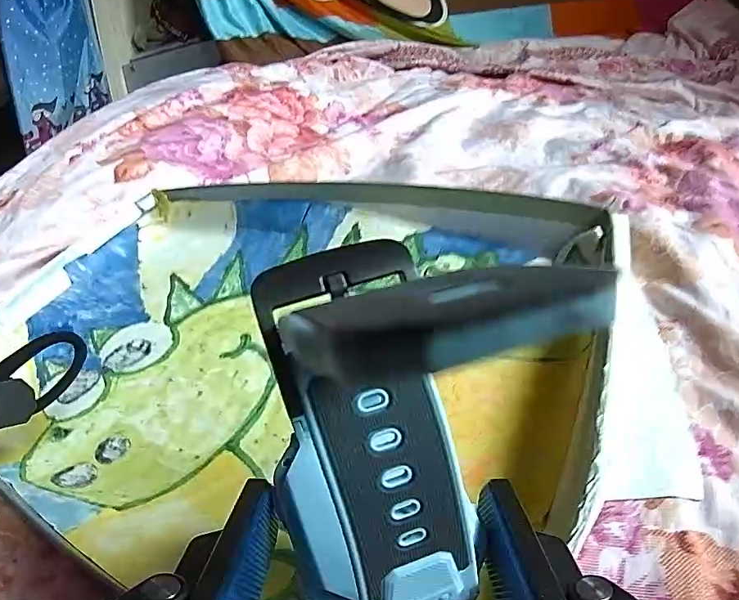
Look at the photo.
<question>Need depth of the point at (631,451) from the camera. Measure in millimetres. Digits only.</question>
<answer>158</answer>
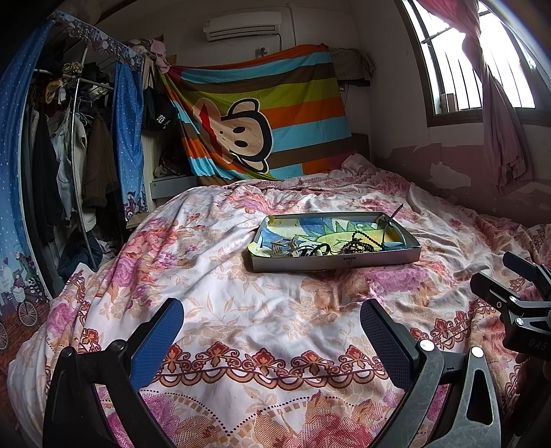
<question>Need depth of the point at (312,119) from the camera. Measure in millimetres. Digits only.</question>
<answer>1641</answer>
